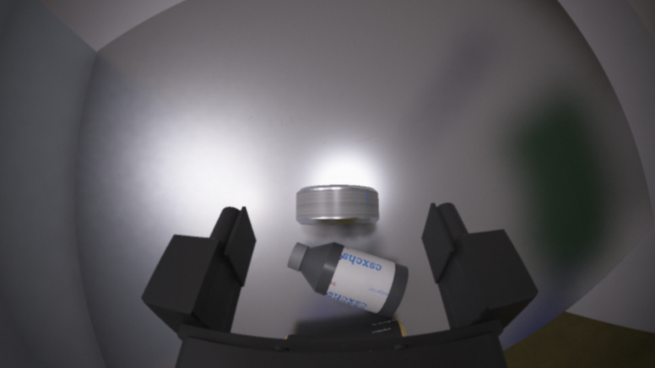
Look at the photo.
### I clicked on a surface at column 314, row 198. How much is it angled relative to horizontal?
Around 27°

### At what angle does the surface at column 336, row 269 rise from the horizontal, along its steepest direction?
Around 12°

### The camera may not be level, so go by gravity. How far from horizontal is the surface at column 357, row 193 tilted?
Around 27°

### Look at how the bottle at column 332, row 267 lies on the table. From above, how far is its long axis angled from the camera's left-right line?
Around 21°

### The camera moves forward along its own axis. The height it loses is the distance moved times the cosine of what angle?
Around 11°

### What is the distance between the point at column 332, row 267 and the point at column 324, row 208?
Around 2.4 in

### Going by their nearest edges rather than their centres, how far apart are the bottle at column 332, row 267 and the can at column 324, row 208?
Around 0.7 in

